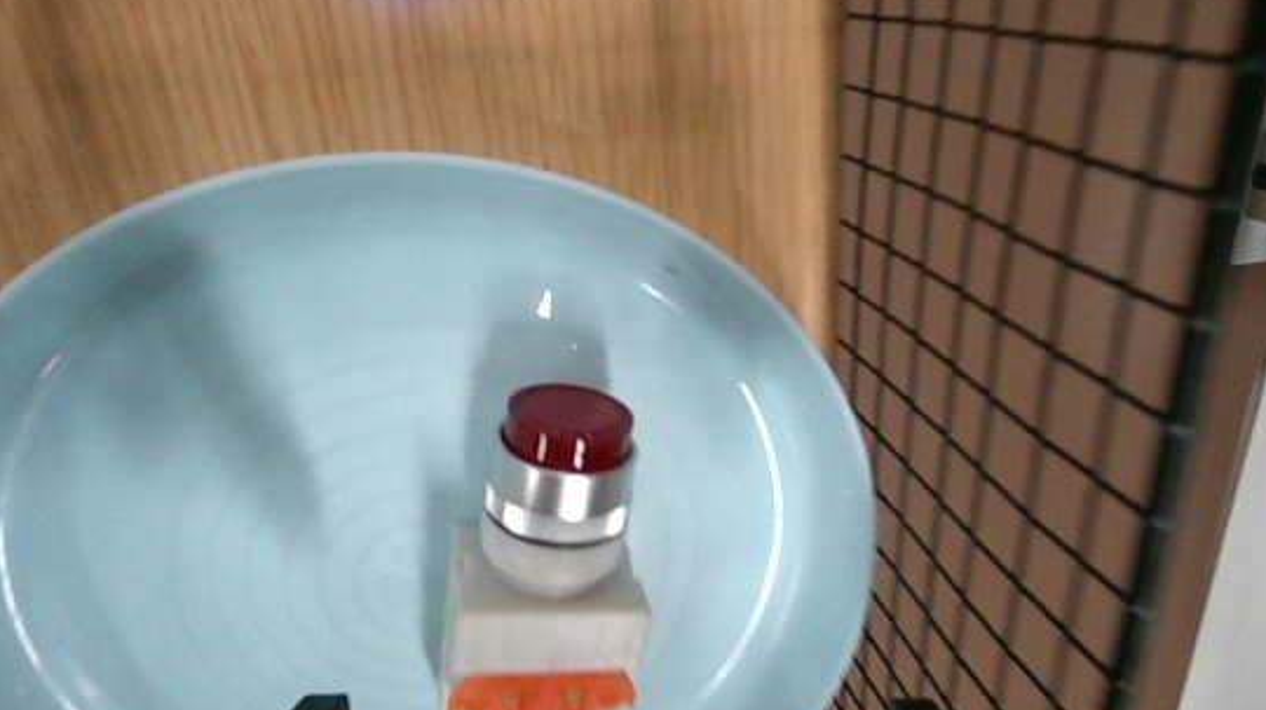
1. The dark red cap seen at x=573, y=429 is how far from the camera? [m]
0.164 m
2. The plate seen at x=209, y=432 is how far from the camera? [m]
0.169 m
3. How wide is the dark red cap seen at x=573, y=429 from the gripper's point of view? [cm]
2.3 cm
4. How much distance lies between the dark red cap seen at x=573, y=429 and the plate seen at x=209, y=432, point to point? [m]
0.069 m
